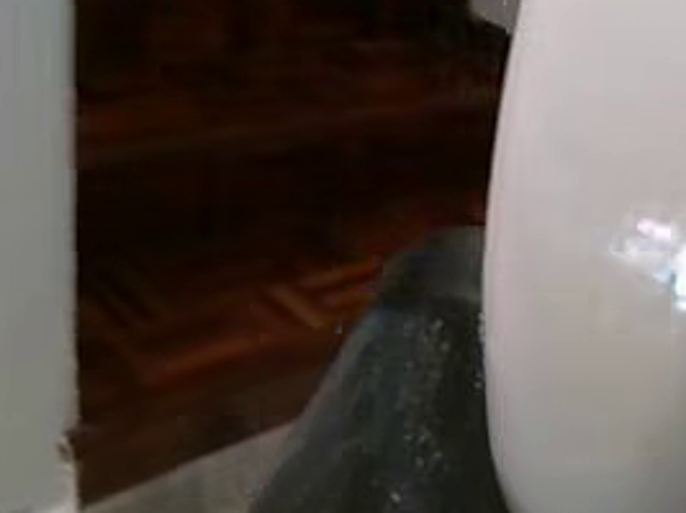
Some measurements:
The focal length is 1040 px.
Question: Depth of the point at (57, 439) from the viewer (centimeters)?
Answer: Approximately 104.6 centimeters

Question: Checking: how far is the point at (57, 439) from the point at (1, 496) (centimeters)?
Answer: Approximately 7.1 centimeters

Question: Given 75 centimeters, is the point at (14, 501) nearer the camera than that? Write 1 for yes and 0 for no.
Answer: 0

